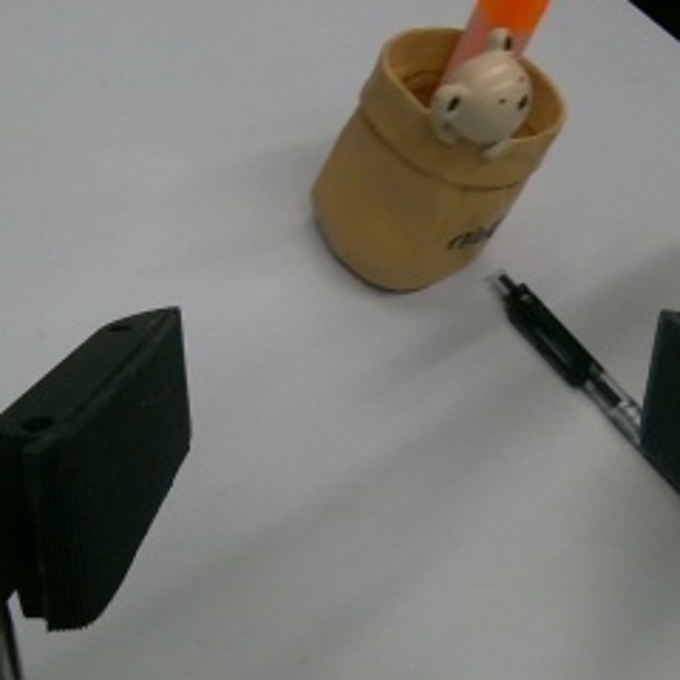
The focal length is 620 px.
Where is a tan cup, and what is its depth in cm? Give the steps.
Pixel: (412, 199)
Edge pixels: (349, 122), (511, 203)
Span in the image = sqrt((511 - 349)^2 + (203 - 122)^2) = 181 px
Actual span: about 6.8 cm
Distance from the camera = focal length * actual span / span in the image = 620 * 6.8 / 181 = 23.3 cm
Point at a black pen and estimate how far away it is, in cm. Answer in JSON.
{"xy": [534, 318], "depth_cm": 26.3}
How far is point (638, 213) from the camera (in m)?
0.351
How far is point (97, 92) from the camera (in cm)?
27.1
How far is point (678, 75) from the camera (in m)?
0.482
